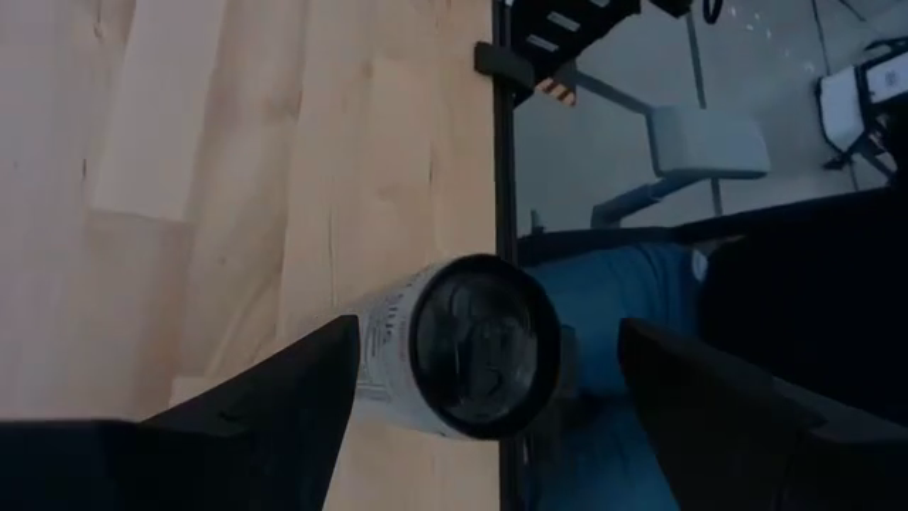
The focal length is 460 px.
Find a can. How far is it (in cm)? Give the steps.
Position in the image: (457, 348)
Opposite edges: (451, 260), (463, 437)
Size in the image = √((463 - 451)² + (437 - 260)²) = 177 px
Real size ≈ 5.2 cm
Depth = focal length · real size / size in the image = 460 · 5.2 / 177 = 13.5 cm
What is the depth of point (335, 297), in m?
0.278
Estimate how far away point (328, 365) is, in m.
0.081
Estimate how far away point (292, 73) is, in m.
0.293
